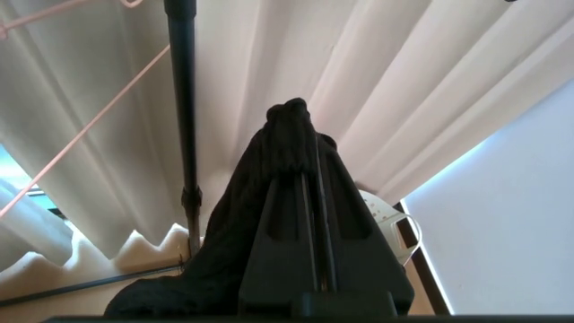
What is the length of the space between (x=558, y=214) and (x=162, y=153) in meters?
1.139

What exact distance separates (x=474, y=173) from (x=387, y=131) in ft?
1.652

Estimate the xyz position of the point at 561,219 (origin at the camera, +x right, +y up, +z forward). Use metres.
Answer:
(0.819, -0.169, 0.847)

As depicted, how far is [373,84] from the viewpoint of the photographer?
641 mm

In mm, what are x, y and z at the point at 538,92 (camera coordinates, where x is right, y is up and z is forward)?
(735, 200, 830)

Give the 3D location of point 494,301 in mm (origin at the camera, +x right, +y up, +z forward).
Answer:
(773, -511, 1056)

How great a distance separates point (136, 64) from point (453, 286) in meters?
1.393

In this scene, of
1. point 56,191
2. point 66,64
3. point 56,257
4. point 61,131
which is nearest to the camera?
point 66,64

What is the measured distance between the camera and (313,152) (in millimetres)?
113

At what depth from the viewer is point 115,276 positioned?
3.560 feet

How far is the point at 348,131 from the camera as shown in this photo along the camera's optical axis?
78.9 cm

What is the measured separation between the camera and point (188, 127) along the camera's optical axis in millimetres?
311

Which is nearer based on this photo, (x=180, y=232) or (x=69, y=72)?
(x=69, y=72)

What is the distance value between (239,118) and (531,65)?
749 mm

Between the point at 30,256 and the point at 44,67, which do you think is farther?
the point at 30,256

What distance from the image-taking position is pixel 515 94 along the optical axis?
83.3 centimetres

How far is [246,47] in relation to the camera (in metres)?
0.533

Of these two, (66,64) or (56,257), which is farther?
(56,257)

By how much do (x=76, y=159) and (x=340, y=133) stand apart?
0.626 meters

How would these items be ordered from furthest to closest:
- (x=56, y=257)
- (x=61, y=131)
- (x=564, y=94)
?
(x=56, y=257) → (x=564, y=94) → (x=61, y=131)

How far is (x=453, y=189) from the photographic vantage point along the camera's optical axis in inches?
46.63

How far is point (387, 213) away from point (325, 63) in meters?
0.825

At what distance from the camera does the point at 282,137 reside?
0.404 feet
